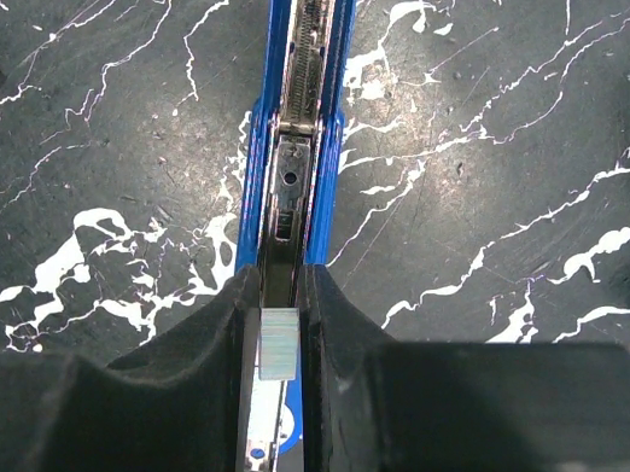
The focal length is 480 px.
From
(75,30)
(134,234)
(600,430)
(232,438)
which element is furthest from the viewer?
(134,234)

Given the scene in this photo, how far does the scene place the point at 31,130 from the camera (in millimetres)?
169

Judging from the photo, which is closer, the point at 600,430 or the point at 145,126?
the point at 600,430

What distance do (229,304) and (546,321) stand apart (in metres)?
0.147

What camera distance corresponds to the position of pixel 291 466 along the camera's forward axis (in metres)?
0.223

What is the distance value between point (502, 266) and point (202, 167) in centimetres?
12.1

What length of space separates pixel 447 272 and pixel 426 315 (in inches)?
0.80

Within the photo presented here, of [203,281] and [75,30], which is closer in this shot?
[75,30]

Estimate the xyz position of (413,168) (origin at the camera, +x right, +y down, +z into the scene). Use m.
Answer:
(0.036, -0.025, 0.173)

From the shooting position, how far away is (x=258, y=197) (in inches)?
6.20

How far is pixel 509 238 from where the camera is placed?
183 millimetres

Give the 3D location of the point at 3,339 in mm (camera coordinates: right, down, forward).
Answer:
(-133, 44, 200)

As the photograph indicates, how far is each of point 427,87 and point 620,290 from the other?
11.4 cm

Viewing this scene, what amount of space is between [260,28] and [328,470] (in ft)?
0.450

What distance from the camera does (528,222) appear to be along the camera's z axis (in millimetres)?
180

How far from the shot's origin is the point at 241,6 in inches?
6.07

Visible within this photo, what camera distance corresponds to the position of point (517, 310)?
0.635 ft

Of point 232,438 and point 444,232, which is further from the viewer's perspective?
point 444,232

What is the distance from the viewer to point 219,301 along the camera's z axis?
0.107m

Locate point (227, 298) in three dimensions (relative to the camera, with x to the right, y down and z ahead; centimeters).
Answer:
(-2.0, 1.4, 10.9)

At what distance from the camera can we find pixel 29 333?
0.199m

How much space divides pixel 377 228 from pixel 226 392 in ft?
0.382

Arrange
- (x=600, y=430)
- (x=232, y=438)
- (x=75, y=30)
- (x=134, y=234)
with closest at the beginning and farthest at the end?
(x=600, y=430) → (x=232, y=438) → (x=75, y=30) → (x=134, y=234)
